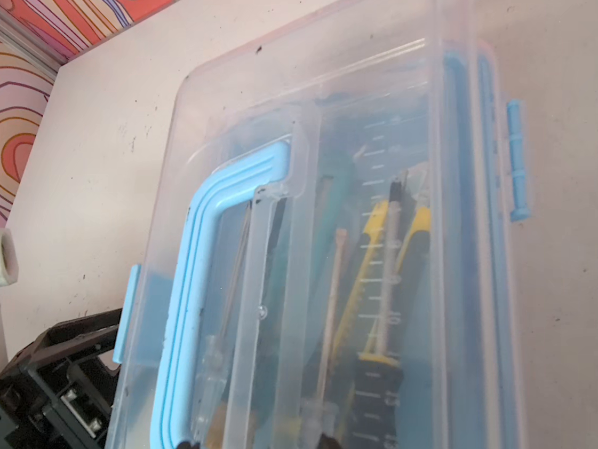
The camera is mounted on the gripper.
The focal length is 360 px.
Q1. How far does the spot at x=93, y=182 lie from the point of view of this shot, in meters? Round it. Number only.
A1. 0.46

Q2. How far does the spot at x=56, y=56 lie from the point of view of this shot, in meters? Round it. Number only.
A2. 0.67

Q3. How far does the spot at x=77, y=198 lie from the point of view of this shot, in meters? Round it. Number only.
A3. 0.46

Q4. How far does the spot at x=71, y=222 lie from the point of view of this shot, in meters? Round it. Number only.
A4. 0.45

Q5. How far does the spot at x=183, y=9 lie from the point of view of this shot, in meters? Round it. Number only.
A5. 0.49

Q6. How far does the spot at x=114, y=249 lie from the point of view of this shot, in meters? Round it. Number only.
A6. 0.38

